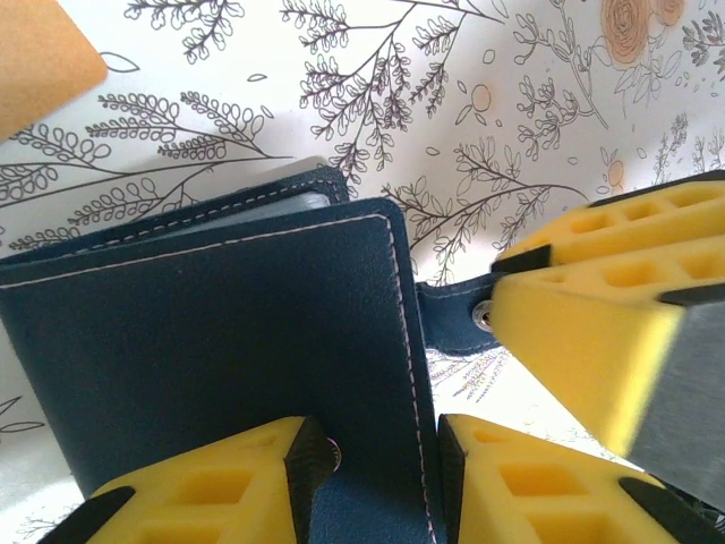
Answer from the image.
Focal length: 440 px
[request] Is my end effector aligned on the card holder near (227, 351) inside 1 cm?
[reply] no
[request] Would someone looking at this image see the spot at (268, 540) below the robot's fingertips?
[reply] yes
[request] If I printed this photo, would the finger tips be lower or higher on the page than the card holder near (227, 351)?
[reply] lower
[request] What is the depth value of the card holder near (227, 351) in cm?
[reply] 9 cm
